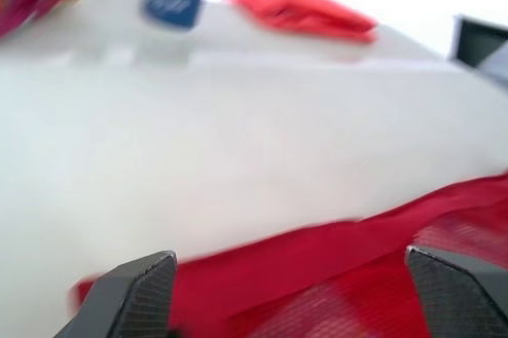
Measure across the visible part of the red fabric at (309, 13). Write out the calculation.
Physical size ~ 22.4 cm
Opposite edges: (235, 2), (376, 24)
Apparent size = sqrt((376 - 235)**2 + (24 - 2)**2) = 143 px
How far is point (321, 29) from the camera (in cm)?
59.8
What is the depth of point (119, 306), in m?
0.069
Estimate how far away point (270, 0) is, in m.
0.594
